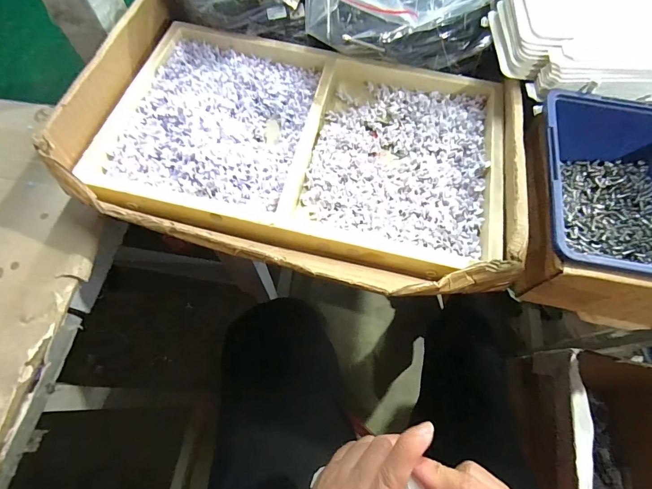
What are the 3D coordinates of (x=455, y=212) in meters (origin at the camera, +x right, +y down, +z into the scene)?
(0.102, -0.025, 0.267)

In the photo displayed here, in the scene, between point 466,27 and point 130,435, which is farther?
point 130,435

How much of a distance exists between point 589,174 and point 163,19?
41.6 centimetres

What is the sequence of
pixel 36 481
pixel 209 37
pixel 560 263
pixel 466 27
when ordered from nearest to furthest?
pixel 560 263, pixel 466 27, pixel 209 37, pixel 36 481

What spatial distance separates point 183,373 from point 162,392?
67 millimetres

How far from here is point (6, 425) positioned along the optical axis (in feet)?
0.71

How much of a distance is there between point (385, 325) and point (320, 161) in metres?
0.79

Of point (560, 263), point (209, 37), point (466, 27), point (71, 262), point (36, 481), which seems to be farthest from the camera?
point (36, 481)

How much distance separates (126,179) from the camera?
26.6cm

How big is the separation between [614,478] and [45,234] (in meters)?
1.09

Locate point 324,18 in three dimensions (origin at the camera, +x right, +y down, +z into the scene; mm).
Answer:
(-1, -195, 293)

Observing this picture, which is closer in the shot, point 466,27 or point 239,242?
point 239,242

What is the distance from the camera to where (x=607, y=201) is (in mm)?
280

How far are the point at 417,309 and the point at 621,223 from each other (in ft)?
2.44

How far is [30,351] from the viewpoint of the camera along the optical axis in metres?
0.23

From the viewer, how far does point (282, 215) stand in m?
0.25

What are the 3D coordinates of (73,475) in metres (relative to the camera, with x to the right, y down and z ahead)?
(-0.554, 0.507, 0.746)

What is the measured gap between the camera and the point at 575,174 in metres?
0.29

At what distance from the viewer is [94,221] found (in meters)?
0.27

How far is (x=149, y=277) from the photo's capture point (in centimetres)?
94.3

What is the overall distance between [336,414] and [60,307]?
33.0 cm

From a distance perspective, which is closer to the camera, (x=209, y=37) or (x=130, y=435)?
(x=209, y=37)

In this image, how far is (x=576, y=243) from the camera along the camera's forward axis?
26.3 centimetres
